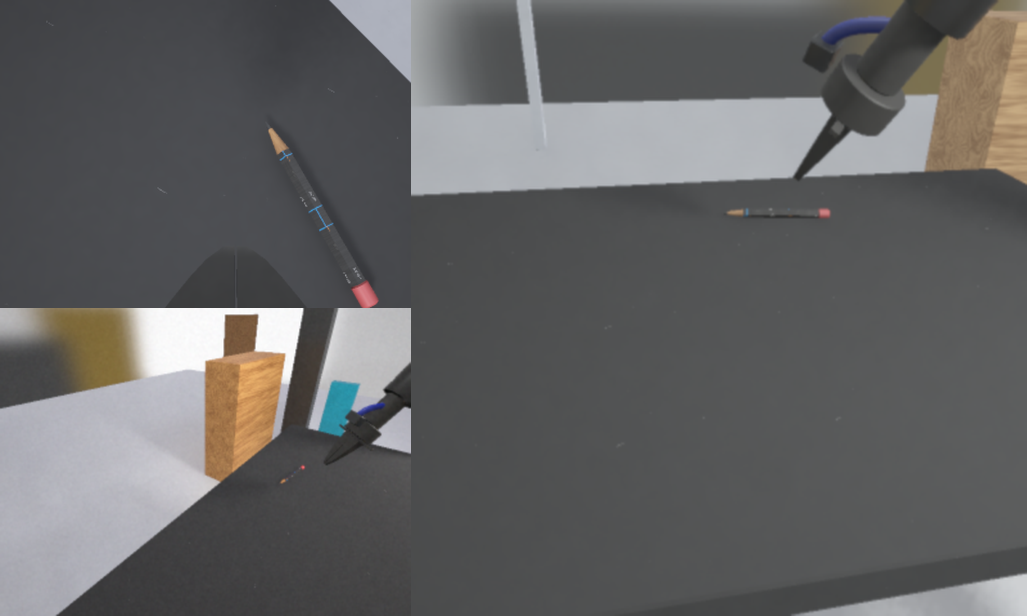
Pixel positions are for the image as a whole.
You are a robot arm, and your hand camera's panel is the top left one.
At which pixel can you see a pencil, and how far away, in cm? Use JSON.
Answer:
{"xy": [323, 224], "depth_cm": 19.5}

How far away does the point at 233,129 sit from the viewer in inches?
9.11

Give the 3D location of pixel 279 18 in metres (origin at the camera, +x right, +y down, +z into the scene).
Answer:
(0.067, -0.119, 0.284)

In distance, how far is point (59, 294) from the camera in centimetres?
17.8

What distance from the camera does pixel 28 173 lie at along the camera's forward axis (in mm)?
206

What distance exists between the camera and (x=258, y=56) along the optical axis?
0.263 meters

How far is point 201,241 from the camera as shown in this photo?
19.6 cm

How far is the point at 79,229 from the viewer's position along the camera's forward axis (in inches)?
7.63

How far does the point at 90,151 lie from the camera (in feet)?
0.708

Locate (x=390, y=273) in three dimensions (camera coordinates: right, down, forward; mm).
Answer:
(120, 78, 195)

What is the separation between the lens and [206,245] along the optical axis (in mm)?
195
